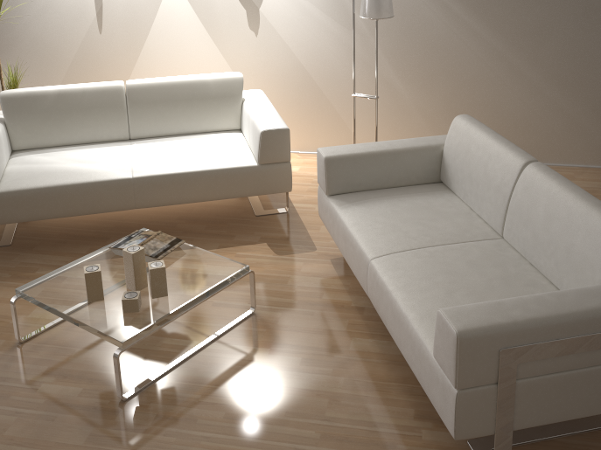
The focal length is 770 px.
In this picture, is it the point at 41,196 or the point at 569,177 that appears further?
the point at 569,177

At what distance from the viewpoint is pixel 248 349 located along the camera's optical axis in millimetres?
3363

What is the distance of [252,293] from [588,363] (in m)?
1.55

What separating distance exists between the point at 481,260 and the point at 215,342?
1183mm

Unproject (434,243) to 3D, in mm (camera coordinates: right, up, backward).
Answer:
(571, -75, -3315)

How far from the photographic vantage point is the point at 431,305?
2.88 m

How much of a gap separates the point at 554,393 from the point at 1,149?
3.16 m

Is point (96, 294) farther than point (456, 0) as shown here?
No

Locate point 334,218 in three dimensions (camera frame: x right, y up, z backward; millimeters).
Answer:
(164, 32, -3725)

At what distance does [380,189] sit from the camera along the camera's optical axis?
392 cm

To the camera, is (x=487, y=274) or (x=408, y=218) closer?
(x=487, y=274)

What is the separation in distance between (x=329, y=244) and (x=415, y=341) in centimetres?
151

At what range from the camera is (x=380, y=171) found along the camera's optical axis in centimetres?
387

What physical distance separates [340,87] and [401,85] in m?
0.42

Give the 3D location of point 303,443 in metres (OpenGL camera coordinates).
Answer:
(0.01, -0.76, -2.84)

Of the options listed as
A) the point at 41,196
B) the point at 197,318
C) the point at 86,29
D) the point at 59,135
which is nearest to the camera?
the point at 197,318

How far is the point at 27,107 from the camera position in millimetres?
4506

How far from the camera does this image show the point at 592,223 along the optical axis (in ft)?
9.08

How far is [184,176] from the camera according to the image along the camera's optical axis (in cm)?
422

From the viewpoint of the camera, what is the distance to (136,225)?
451 centimetres

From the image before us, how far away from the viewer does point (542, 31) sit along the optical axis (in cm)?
482

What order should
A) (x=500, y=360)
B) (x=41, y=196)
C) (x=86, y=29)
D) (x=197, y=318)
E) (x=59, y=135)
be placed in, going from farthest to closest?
(x=86, y=29)
(x=59, y=135)
(x=41, y=196)
(x=197, y=318)
(x=500, y=360)

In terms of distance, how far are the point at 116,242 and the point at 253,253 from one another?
753 millimetres
